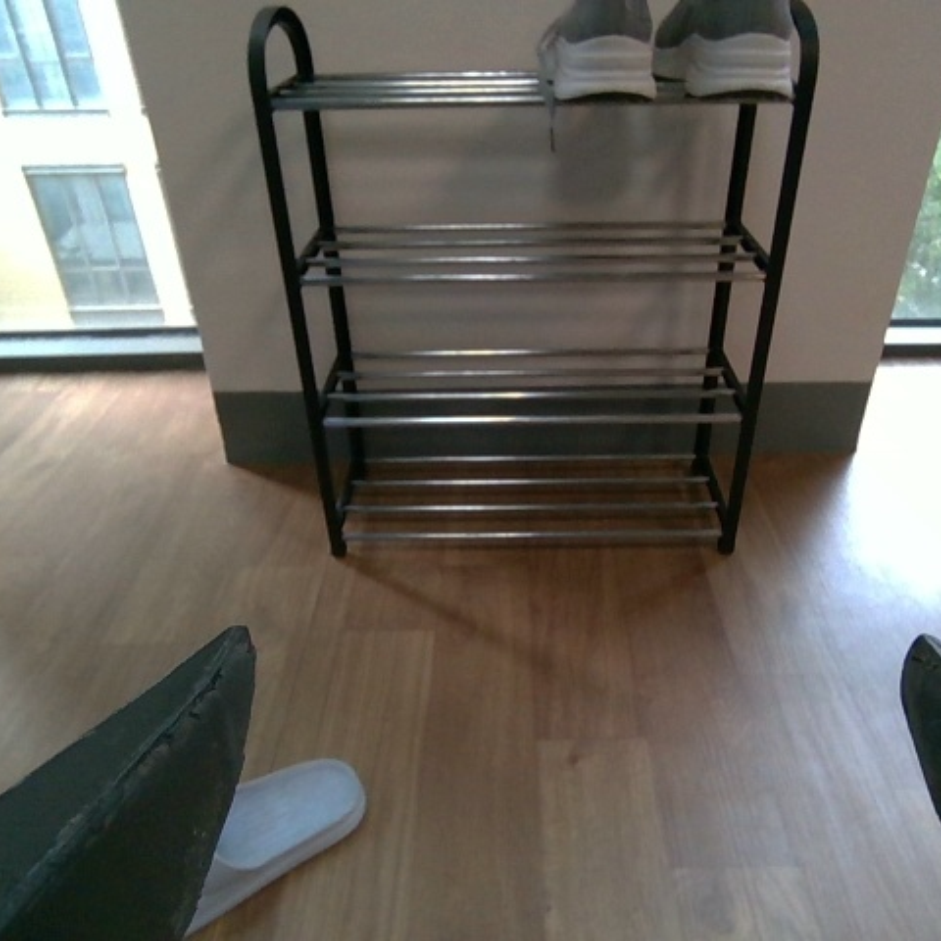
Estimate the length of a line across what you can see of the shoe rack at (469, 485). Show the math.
Physical span ≈ 49.2 cm
Edge pixels: (282, 283), (780, 276)
Span in pixels = √((780 - 282)² + (283 - 276)²) = 498 px
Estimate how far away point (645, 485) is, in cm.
107.5
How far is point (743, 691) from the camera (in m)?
0.778
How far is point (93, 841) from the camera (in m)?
0.066
